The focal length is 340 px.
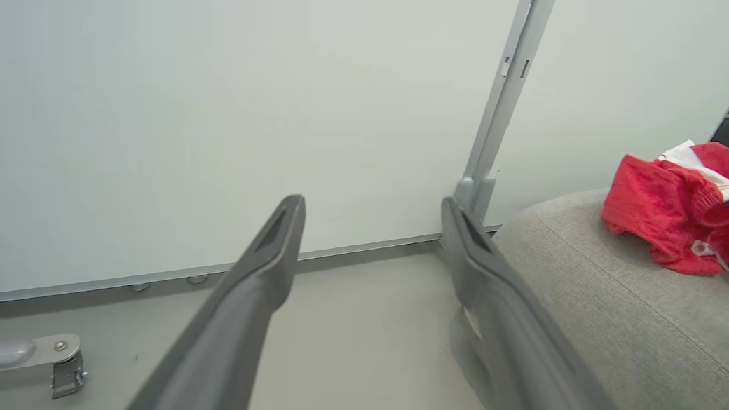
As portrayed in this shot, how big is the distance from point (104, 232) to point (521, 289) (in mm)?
668

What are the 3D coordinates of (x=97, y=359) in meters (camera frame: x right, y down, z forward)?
(-0.464, 0.269, 0.559)

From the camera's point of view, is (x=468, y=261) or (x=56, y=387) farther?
(x=56, y=387)

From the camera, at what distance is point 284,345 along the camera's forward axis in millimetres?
641

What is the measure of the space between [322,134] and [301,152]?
0.049 meters

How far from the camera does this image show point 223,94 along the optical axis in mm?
515

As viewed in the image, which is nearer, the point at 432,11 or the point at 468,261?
the point at 468,261

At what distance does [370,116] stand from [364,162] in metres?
0.090

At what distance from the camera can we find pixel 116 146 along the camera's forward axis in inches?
19.48

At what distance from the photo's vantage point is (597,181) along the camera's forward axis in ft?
3.299

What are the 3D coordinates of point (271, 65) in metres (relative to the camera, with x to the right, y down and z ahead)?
(-0.140, -0.213, 0.519)

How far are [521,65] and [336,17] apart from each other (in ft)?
1.320

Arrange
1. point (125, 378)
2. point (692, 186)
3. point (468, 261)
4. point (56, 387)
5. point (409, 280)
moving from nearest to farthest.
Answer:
point (468, 261) → point (692, 186) → point (56, 387) → point (125, 378) → point (409, 280)

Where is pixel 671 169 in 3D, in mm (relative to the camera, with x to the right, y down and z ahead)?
(366, -43, 388)

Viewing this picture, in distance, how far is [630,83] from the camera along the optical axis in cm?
83.1

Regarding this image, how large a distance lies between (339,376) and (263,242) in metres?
0.593

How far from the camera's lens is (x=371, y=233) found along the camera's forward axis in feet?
2.551

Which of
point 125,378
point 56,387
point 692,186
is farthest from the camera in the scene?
point 125,378

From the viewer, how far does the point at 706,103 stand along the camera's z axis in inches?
39.93

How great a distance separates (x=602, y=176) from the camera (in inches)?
39.65

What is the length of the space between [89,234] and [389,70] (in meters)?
0.577

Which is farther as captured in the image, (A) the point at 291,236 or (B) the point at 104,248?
(B) the point at 104,248

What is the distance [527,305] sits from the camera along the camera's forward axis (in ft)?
0.249
